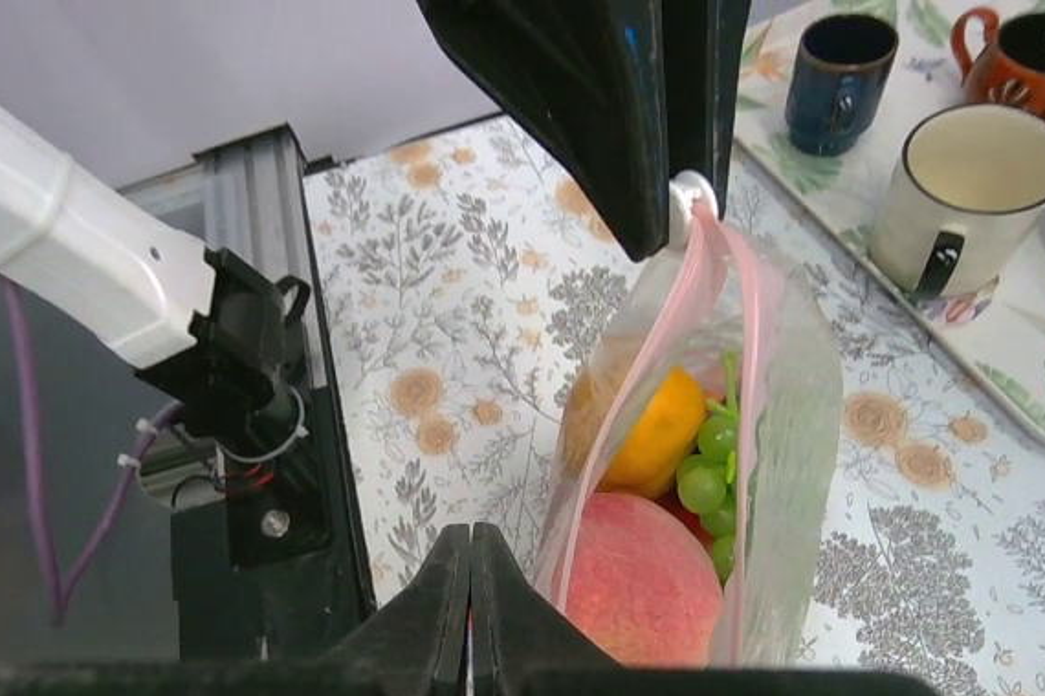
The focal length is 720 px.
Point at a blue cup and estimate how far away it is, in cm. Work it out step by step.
Location: (847, 54)
Opposite edges: (794, 72), (881, 97)
Apparent size = sqrt((881 - 794)^2 + (97 - 72)^2) = 91 px
Real size ≈ 6.2 cm
Distance from the camera = focal length * real size / apparent size = 720 * 6.2 / 91 = 49.1 cm
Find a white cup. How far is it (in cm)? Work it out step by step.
Location: (978, 178)
Opposite edges: (903, 152), (1019, 241)
Apparent size = sqrt((1019 - 903)^2 + (241 - 152)^2) = 146 px
Real size ≈ 8.6 cm
Distance from the camera = focal length * real size / apparent size = 720 * 8.6 / 146 = 42.4 cm
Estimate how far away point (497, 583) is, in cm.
10.7
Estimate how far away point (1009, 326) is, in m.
0.46
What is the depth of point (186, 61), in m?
0.60
